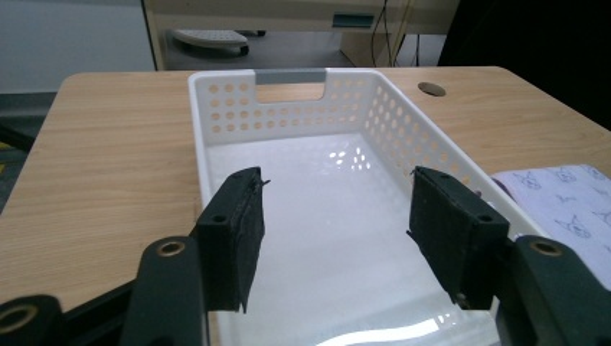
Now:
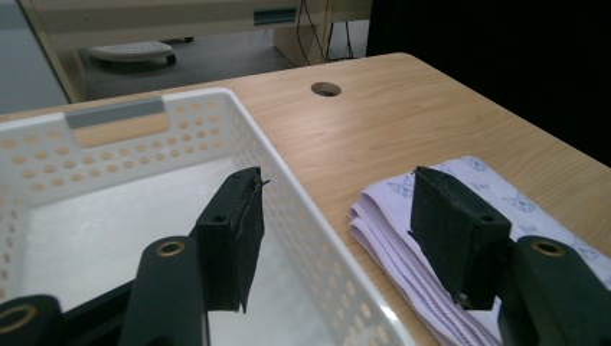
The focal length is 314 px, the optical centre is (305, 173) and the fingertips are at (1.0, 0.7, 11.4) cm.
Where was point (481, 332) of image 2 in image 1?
out of view
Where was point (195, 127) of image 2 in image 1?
[341, 100]
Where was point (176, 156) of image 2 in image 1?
[319, 123]
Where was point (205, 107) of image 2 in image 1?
[356, 84]
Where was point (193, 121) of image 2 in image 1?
[342, 95]
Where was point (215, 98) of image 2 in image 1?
[367, 77]
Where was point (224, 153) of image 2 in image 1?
[355, 128]
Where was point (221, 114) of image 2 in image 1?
[365, 92]
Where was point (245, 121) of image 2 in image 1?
[398, 99]
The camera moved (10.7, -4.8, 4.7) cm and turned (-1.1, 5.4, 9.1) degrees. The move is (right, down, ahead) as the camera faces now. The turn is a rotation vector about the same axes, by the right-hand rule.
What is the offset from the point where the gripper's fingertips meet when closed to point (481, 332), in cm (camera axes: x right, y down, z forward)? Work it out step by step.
In image 1: out of view, so can't triangulate
Estimated depth ≈ 21.4 cm
Right of the camera ≈ 12.1 cm
Down from the camera ≈ 11.0 cm
Offset = (right, down, depth) − fingertips = (12.1, 11.0, 21.4) − (1.0, 0.7, 11.4) = (11.1, 10.3, 10.0) cm
Between the fingers? no
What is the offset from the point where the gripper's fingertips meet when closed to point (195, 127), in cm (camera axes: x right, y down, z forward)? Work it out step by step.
In image 1: (341, 100)
Lens distortion: small
Without the rotation = (341, 100) rotated by (1.1, -5.4, -9.1) degrees = (299, 92)
Parallax in x = 299 − 195 = 104 px
Pixels from centre = 299 − 305 = -6 px
Depth = (focal length × move right − pixels from centre × move ahead) ÷ parallax = (314 × 10.7 − (-6) × 4.7) ÷ 104 = (3359.8 − (-28.2)) ÷ 104 = 3388 ÷ 104 = 32.6 cm
Right of the camera = (x − centre x) × depth ÷ focal length = (195 − 305) × 32.6 ÷ 314 = -11.4 cm
Down from the camera = (y − centre y) × depth ÷ focal length = (127 − 173) × 32.6 ÷ 314 = -4.8 cm
Offset = (right, down, depth) − fingertips = (-11.4, -4.8, 32.6) − (1.0, 0.7, 11.4) = (-12.4, -5.5, 21.2) cm
Between the fingers? no
